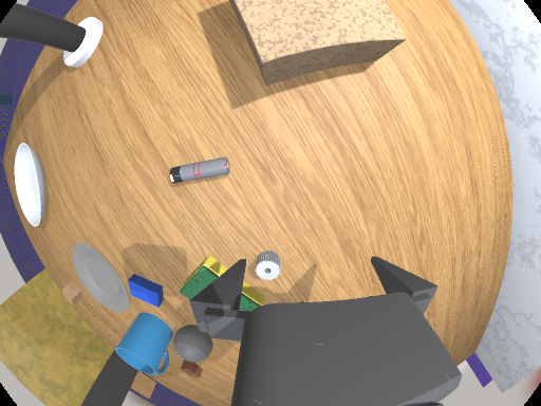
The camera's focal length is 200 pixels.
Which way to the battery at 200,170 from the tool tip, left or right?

left

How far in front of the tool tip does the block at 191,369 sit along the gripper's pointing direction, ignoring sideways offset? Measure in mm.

approx. 57 mm

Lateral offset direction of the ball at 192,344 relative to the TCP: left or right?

left

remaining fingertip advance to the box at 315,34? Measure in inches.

approx. 0.7 in

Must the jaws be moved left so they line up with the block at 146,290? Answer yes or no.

yes

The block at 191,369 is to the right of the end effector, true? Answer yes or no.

no

